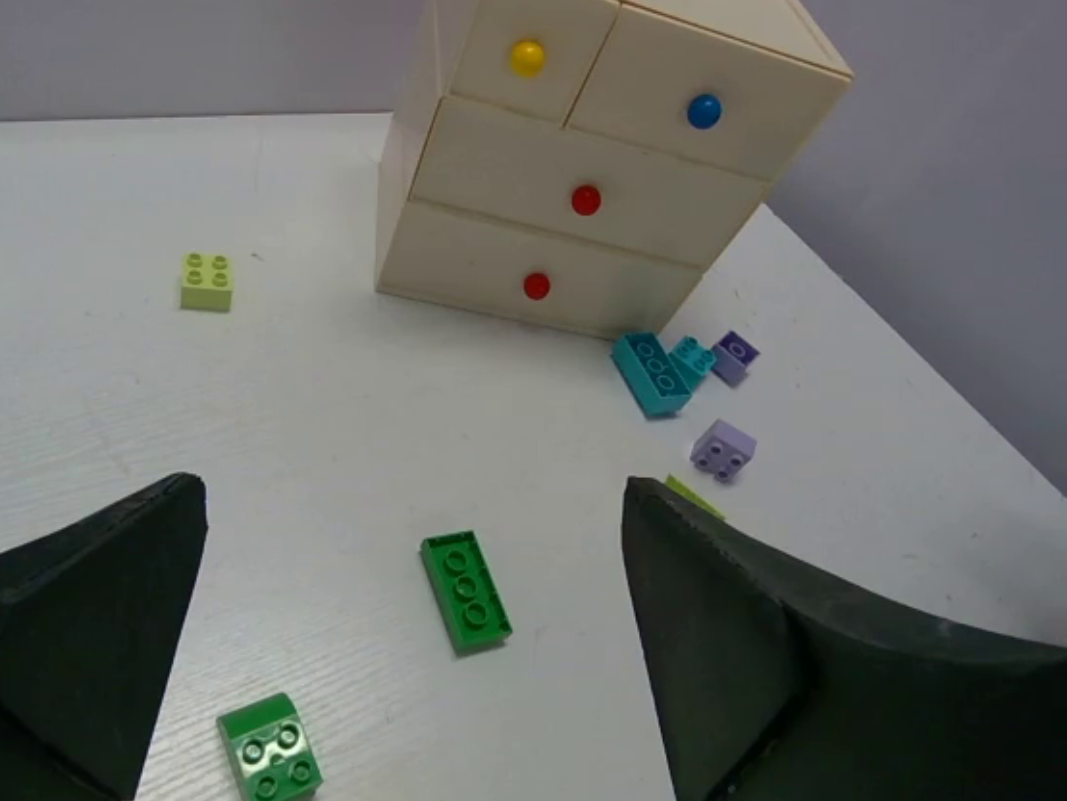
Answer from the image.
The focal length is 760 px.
### After the blue knob at (705, 110) and the dark green brick at (465, 592) trade places, the dark green brick at (465, 592) ends up on which side of where it started in the image, left or right?
Right

### Which image direction, right or left, takes a centred tool away from the lilac brick at (723, 449)?
Left

### If a scanner read the photo column by column starting from the left, which would it reach first: the dark green brick at (465, 592) or the blue knob at (705, 110)?
The dark green brick

### Which vertical edge of the frame is the closest one to the lilac brick at (723, 449), left or right?
Right

